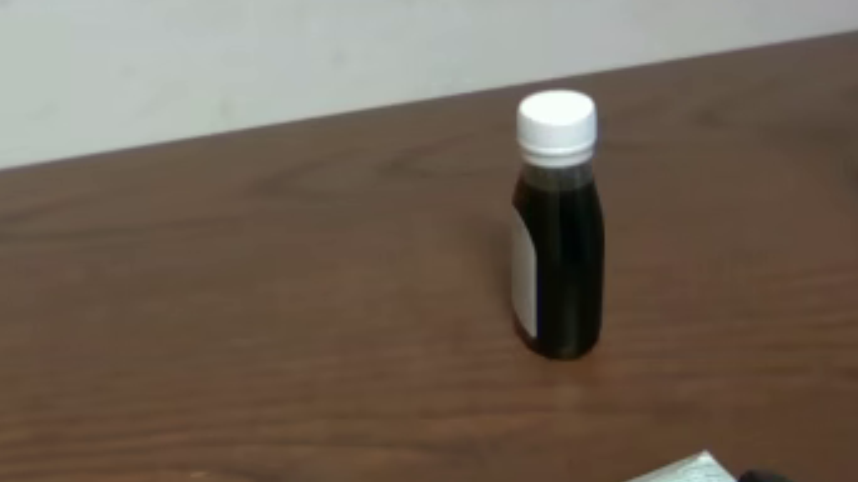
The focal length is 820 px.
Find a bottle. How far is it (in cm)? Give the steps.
Location: (558, 242)
Edge pixels: (513, 224), (600, 224)
Size in pixels = 600 - 513 = 87 px
Physical size ≈ 3.5 cm
Distance = focal length · physical size / size in pixels = 820 · 3.5 / 87 = 33.0 cm
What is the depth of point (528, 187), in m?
0.33
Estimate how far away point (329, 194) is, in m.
0.52
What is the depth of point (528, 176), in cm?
32.8
